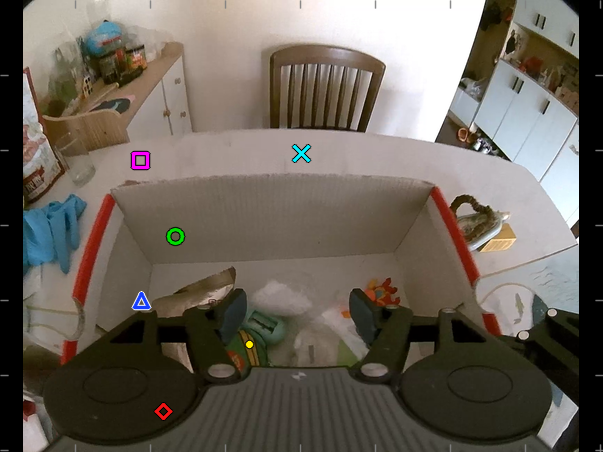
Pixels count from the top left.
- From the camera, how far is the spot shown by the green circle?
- Approximately 8.6 inches
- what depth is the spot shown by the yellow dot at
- Approximately 7.1 inches
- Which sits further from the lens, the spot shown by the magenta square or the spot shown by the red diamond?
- The spot shown by the magenta square
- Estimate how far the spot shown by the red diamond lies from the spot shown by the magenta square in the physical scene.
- Approximately 16.3 inches
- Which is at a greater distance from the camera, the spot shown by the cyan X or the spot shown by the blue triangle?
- The spot shown by the cyan X
